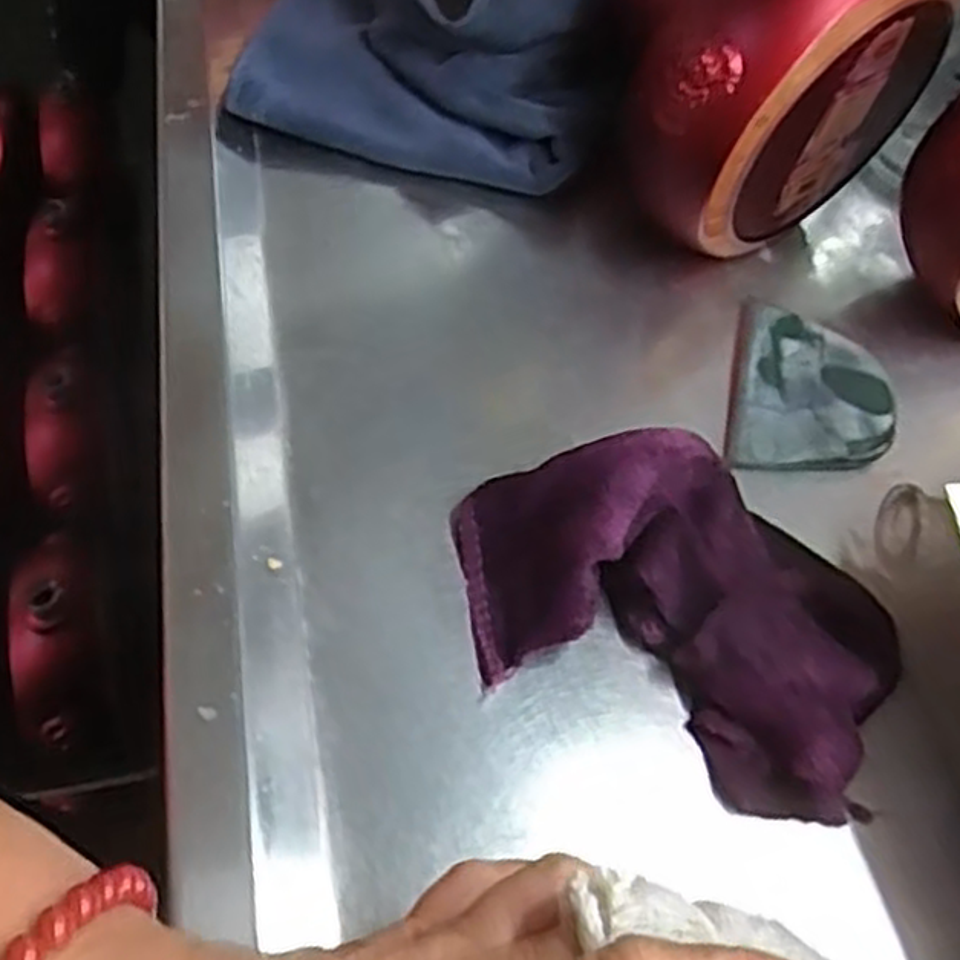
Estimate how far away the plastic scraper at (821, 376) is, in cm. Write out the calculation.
Opposite edges: (728, 405), (896, 406)
Physical size ≈ 6.5 cm
Size in pixels = √((896 − 728)² + (406 − 405)²) = 168 px
Focal length ≈ 1020 px
Distance = focal length × physical size ÷ size in pixels = 1020 × 6.5 ÷ 168 = 39.5 cm
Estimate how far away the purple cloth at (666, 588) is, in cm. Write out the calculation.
Opposite edges: (463, 499), (880, 705)
Physical size ≈ 14.9 cm
Size in pixels = √((880 − 463)² + (705 − 499)²) = 465 px
Distance = focal length × physical size ÷ size in pixels = 1020 × 14.9 ÷ 465 = 32.7 cm
